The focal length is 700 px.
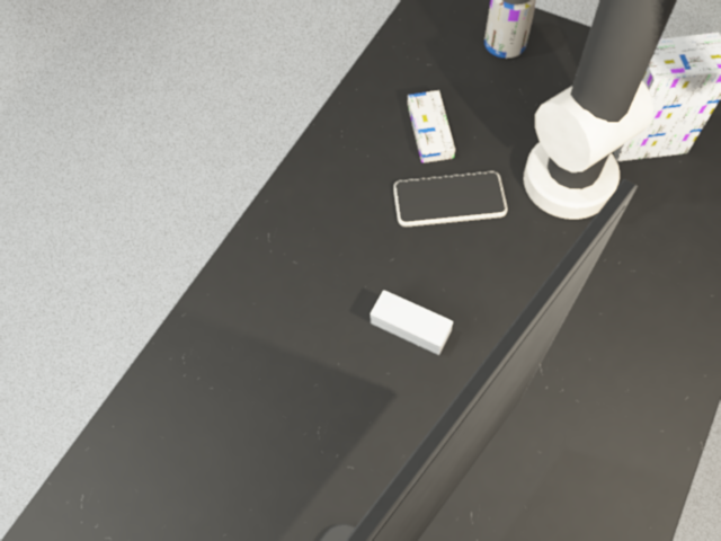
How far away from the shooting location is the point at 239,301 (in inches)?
36.05

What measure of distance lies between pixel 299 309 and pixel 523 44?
539mm

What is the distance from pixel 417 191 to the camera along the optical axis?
0.975 m

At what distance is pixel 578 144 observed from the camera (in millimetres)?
829

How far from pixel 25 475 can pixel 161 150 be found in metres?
0.929

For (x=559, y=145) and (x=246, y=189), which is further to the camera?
(x=246, y=189)

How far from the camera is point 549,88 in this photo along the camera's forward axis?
3.486 feet

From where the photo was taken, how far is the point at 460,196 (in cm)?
96.9

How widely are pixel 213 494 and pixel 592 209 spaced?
23.50 inches

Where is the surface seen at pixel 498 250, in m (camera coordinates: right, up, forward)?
(0.183, 0.026, 0.936)

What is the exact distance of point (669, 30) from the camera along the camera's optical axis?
215.9 cm

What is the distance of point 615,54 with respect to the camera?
0.726 m

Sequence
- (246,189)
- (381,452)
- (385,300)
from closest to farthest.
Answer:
(381,452), (385,300), (246,189)

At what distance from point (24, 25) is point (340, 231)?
1841 millimetres

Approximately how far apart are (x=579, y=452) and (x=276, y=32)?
1.780 m

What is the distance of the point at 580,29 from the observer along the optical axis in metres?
1.116

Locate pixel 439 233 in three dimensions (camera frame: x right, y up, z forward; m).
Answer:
(0.107, 0.049, 0.952)

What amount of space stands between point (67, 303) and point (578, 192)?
4.481 feet

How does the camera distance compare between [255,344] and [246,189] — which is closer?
[255,344]

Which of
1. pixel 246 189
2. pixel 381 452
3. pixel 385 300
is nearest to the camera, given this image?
pixel 381 452

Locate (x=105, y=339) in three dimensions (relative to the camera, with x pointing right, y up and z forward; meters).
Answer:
(-0.634, -0.172, 1.750)

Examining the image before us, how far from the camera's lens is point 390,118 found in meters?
1.047

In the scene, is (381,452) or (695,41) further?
(695,41)
